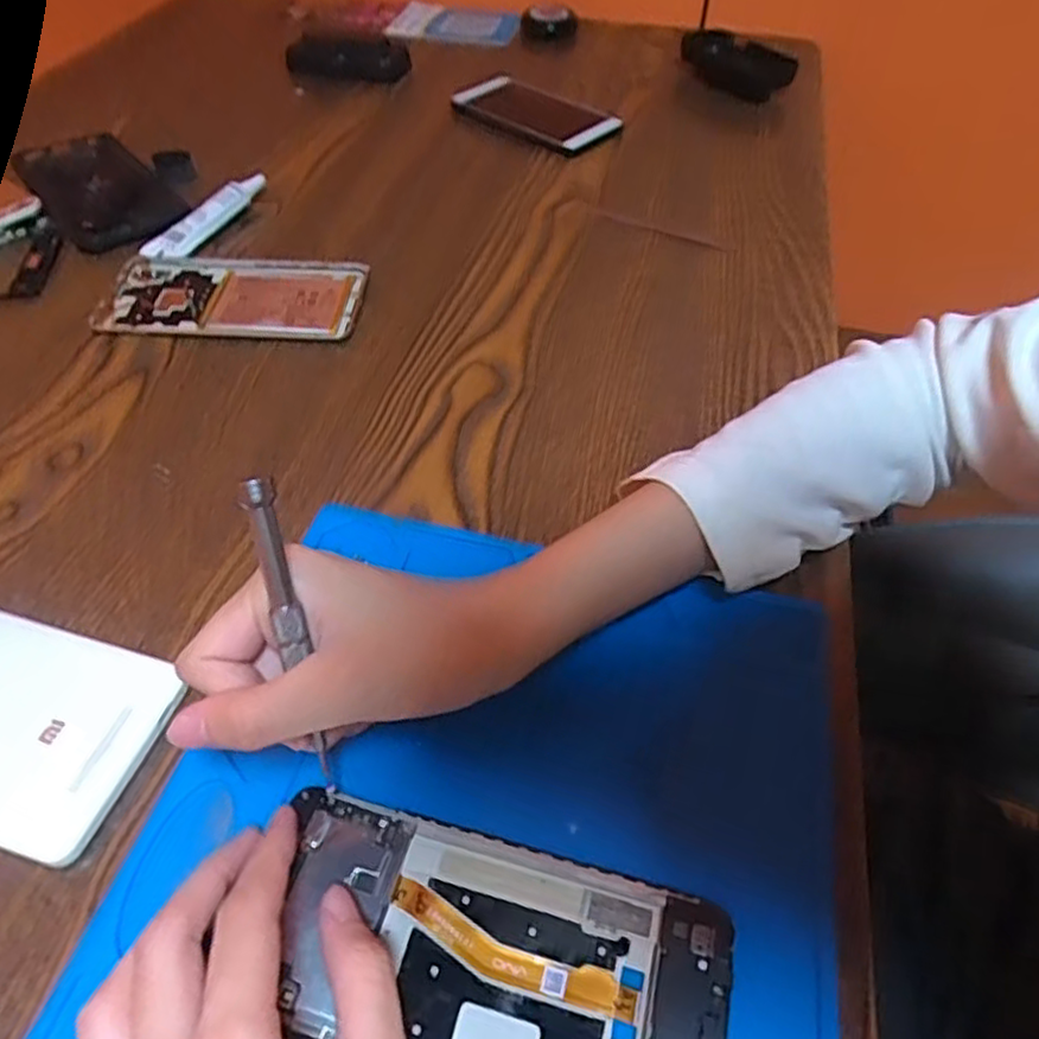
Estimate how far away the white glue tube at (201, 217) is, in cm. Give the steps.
Opposite edges: (149, 258), (265, 175)
Actual size across the line of sight ≈ 9.7 cm
Size in the image = √((265 - 149)² + (258 - 175)²) = 143 px
Focal length ≈ 740 px
Distance from the camera = focal length · actual size / size in the image = 740 · 9.7 / 143 = 50.2 cm
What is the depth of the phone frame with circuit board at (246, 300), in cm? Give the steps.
Opposite edges: (111, 293), (361, 303)
Actual size across the line of sight ≈ 15.3 cm
Size in the image = √((361 - 111)² + (303 - 293)²) = 250 px
Distance from the camera = focal length · actual size / size in the image = 740 · 15.3 / 250 = 45.3 cm
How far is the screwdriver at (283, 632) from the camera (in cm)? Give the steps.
Opposite edges: (255, 477), (327, 790)
Actual size across the line of sight ≈ 10.3 cm
Size in the image = √((327 - 255)² + (790 - 477)²) = 321 px
Distance from the camera = focal length · actual size / size in the image = 740 · 10.3 / 321 = 23.7 cm
